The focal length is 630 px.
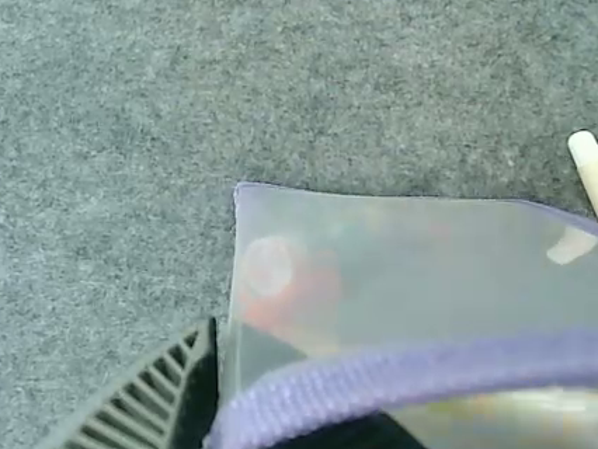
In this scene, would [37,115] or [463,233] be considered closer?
[463,233]

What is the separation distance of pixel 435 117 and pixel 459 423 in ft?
0.454

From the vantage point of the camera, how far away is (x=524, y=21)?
1.035 ft

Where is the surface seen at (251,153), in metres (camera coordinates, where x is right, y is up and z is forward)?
(-0.022, 0.033, 0.296)

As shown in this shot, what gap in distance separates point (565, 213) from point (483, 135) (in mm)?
50

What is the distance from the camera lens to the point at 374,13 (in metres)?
0.316

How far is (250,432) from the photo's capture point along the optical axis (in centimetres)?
9.4

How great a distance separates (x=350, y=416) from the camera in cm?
9.1

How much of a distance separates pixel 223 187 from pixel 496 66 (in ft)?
0.466

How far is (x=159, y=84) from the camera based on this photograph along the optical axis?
11.97 inches

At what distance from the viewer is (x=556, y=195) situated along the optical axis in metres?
0.292

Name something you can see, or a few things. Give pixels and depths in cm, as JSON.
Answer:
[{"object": "grey carpet", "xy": [34, 108], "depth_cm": 30.0}, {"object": "pouch", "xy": [426, 278], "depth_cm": 26.2}, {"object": "pale stick", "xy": [597, 183], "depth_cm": 28.3}]

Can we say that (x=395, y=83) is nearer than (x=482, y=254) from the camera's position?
No

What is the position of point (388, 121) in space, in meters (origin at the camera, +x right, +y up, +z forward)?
(0.042, 0.048, 0.301)

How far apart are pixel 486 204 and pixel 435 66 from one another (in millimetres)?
74

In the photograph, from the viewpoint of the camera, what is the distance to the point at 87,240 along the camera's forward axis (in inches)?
11.20

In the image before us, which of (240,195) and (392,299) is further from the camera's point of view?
(240,195)

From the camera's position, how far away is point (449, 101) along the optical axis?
30.4cm
